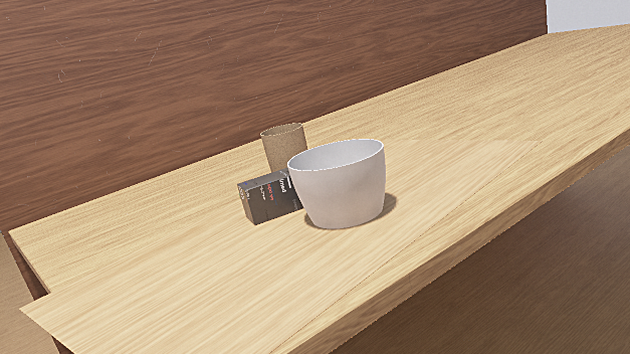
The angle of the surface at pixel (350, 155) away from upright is 5°.
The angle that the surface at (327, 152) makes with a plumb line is 3°.
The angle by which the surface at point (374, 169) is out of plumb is 5°.
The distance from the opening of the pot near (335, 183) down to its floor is 0.080 m.
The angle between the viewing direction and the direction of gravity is 73°.
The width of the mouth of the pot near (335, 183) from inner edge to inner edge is 0.123 m.
